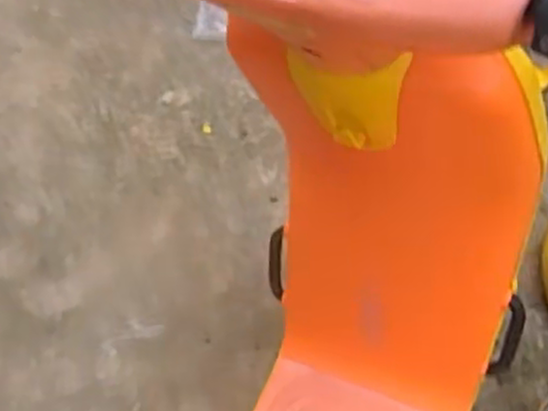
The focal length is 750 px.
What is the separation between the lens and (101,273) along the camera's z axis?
152.7cm

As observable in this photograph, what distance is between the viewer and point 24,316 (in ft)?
4.760

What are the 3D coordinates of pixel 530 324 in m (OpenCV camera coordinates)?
(0.505, 0.235, 1.474)

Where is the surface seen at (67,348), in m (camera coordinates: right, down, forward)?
(-0.386, 0.268, 1.396)

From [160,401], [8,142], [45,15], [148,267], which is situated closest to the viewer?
[160,401]

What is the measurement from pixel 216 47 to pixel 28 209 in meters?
0.587

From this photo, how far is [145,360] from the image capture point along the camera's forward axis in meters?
1.414

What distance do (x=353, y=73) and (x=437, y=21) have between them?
6.08 inches

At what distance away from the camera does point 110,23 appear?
188.2cm

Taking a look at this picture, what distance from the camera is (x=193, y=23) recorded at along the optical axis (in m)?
1.847

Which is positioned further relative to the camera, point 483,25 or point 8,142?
point 8,142

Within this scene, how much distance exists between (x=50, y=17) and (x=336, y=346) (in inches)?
46.67

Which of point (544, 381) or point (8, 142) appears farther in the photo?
point (8, 142)

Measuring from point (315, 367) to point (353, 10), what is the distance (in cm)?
76.2

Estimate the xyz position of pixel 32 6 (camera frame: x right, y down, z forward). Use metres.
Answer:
(-0.598, -0.492, 1.893)

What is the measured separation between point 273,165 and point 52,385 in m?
0.639

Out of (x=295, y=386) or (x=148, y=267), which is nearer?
(x=295, y=386)

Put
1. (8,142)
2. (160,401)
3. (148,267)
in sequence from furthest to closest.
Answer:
1. (8,142)
2. (148,267)
3. (160,401)

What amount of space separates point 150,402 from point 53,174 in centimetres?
58.5

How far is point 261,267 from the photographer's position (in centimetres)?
147.8

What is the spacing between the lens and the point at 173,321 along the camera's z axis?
1.453 meters

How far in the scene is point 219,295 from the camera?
146.3cm

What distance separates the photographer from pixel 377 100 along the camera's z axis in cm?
62.0
